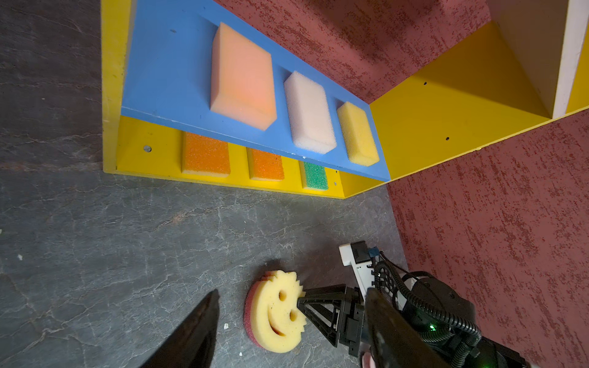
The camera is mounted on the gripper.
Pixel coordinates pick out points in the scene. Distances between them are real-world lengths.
Query: How far off is the point at 213,41 from the point at 173,308?
Result: 32.1 centimeters.
Query: Estimate the distance between the camera and the point at 213,41.
Result: 25.6 centimeters.
Query: Calculate the distance from the point at 419,167 to the point at 219,92.
Result: 42.0 centimeters.
Query: Quick one: depth of the point at 173,308?
Result: 26.8 centimeters.
Query: What is the distance between the camera and the point at 219,92?
Result: 20.9 centimeters.
Query: which one is more distant the point at 168,227 or the point at 427,66
Result: The point at 427,66.
Query: What's the 3D distance the point at 186,242 to the point at 427,66?
Result: 56.6 centimeters.
